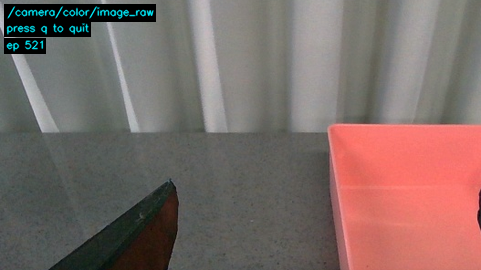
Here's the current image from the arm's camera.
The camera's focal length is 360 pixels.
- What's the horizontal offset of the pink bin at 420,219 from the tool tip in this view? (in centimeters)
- Right 16.2 centimetres
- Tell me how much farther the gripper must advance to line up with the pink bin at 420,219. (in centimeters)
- 27.2 centimetres
